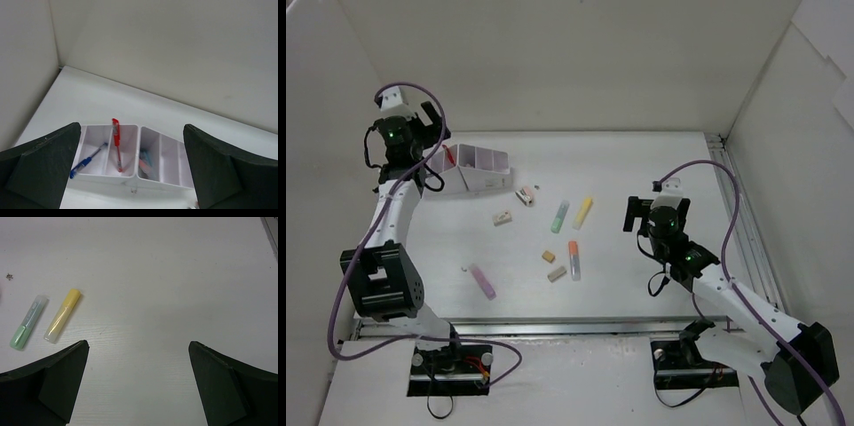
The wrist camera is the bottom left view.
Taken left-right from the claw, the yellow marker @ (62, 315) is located 0.150 m left.
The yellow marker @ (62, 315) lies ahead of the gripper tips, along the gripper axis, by 0.146 m.
